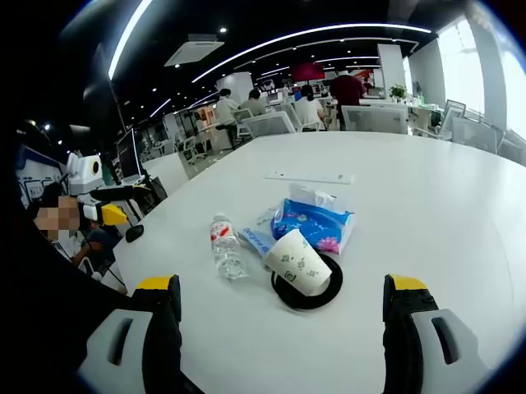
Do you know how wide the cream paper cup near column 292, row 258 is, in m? 0.059 meters.
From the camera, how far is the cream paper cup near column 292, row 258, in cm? 22.3 centimeters.
